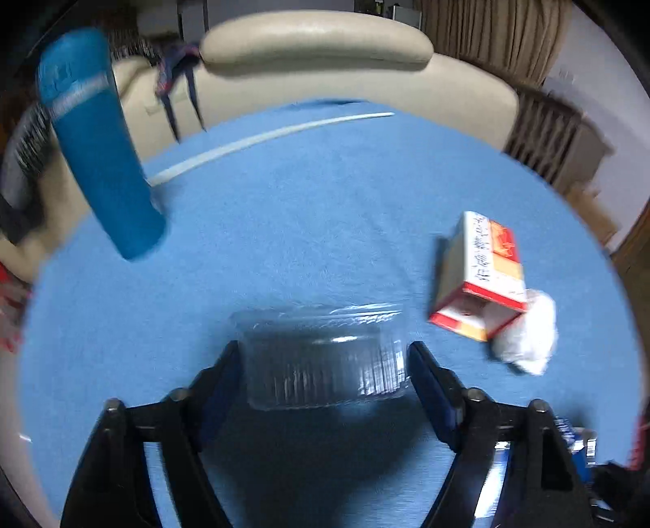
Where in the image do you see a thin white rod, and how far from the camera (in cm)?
(264,138), 33.1 cm

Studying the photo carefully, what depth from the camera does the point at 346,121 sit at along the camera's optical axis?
0.387m

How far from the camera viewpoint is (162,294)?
0.551 feet

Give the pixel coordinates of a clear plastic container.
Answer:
(325, 374)

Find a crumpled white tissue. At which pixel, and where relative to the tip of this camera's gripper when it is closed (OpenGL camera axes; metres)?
[528, 337], offset (0.125, -0.001, 0.020)

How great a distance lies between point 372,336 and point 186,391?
113 millimetres

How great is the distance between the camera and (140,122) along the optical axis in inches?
14.95

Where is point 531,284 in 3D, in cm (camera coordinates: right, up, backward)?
(19.7, -0.6, -17.6)

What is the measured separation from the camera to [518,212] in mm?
245

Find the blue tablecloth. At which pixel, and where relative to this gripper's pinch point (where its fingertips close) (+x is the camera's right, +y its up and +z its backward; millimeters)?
(309, 228), offset (-12, 78, -79)

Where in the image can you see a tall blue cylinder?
(102, 142)

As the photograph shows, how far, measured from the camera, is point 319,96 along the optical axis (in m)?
0.443

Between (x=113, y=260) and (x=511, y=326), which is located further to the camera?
(x=113, y=260)

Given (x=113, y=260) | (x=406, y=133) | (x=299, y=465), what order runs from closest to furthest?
(x=299, y=465)
(x=113, y=260)
(x=406, y=133)

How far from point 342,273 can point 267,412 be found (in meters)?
0.107

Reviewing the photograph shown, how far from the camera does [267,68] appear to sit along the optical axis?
0.373 metres

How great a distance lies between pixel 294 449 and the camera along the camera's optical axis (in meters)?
0.111

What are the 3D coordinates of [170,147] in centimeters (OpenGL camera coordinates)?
(-27.9, 23.8, -34.5)

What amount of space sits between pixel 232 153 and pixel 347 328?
0.973 ft

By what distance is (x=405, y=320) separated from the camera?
0.520 feet

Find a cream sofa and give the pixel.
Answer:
[317,41]

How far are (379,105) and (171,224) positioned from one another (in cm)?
49.4

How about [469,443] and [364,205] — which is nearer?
[469,443]
